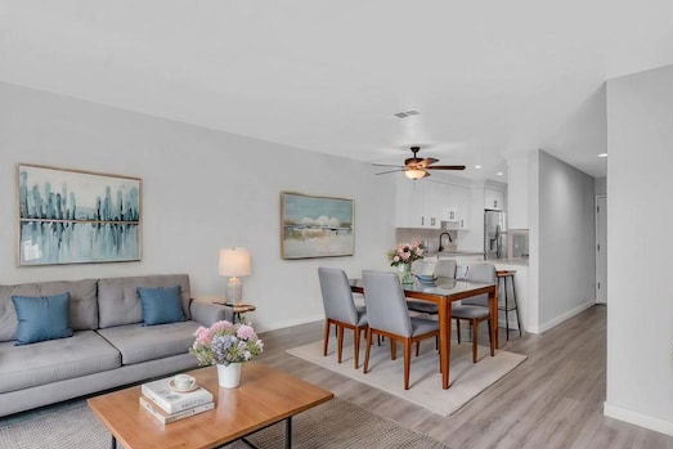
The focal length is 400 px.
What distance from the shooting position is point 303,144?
5.25 metres

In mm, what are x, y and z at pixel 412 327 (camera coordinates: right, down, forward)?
(660, 889, 3422)

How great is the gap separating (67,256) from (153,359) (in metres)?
1.28

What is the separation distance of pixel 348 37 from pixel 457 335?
12.1 feet

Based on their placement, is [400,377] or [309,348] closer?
[400,377]

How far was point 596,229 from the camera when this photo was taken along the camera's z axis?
23.0ft

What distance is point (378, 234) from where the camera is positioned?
21.8 ft

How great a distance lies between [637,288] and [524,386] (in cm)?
122

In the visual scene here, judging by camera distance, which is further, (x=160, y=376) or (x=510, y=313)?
(x=510, y=313)

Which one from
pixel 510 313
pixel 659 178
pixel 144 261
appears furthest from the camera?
pixel 510 313

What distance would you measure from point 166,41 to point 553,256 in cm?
525

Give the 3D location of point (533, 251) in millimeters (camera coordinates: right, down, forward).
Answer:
(2591, 354, 5137)

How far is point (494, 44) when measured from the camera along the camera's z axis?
2388mm

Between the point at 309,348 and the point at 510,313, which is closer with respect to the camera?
the point at 309,348

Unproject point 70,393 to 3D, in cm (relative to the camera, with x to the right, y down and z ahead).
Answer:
(-183, 116, 281)

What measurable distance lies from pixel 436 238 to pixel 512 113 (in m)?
4.61

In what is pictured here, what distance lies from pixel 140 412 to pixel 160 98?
8.65ft

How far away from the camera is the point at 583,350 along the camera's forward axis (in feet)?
14.0

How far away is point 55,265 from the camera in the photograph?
3.54m

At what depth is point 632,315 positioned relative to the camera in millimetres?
2711

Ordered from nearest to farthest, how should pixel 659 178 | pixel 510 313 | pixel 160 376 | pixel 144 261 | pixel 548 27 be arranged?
pixel 548 27
pixel 659 178
pixel 160 376
pixel 144 261
pixel 510 313

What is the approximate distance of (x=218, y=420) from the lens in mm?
1965

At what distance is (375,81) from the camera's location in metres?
3.03
